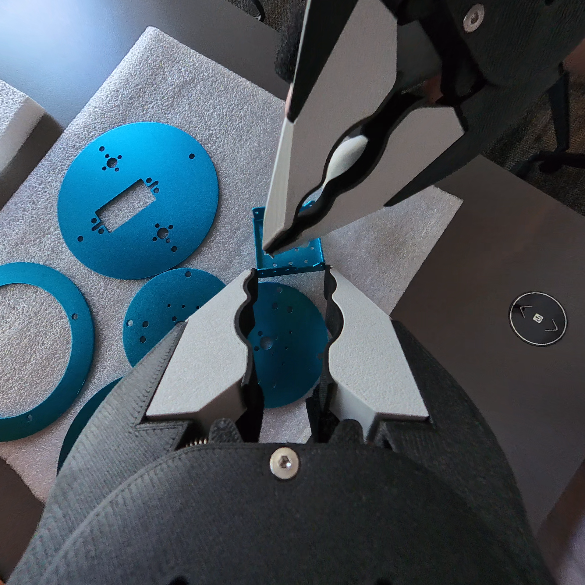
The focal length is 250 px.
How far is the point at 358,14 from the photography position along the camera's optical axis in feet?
0.249

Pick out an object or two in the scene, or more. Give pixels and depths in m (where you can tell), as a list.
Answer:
- ring (83, 335)
- grey foam sheet (177, 95): 0.189 m
- round button (538, 318): 0.157 m
- rectangular cut-out (136, 199): 0.179 m
- small blue U-shaped metal bracket (297, 256): 0.157 m

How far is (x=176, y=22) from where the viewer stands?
20.1cm

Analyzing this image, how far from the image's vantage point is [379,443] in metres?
0.063

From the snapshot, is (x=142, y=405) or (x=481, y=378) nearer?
(x=142, y=405)

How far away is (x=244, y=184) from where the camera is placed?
176 millimetres

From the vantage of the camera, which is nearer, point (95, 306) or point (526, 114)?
point (95, 306)

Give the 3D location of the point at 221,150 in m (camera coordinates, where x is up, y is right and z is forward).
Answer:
(0.105, -0.052, 0.181)

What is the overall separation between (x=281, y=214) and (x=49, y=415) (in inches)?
7.80

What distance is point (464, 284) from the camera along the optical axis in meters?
0.162

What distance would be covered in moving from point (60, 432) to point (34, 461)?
23 millimetres

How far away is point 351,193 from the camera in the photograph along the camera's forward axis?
113mm

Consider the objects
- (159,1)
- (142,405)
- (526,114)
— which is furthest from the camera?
(526,114)

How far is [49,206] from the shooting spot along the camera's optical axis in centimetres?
18.2

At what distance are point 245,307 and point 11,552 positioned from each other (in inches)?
9.10

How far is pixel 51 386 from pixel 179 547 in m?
0.191

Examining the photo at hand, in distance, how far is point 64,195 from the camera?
7.13 inches

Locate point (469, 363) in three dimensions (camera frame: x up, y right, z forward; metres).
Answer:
(-0.045, 0.112, 0.156)
